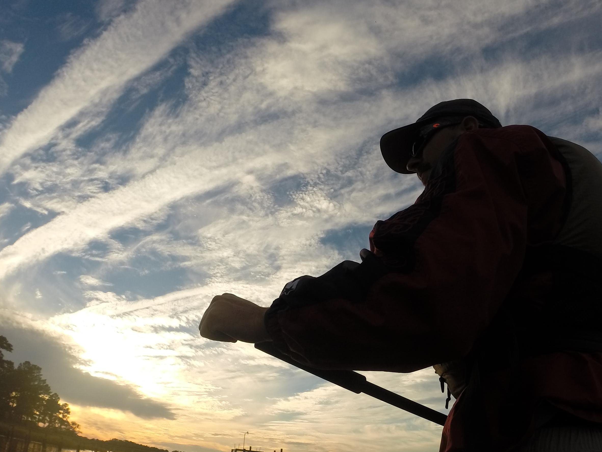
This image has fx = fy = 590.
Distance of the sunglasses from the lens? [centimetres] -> 115.2 cm
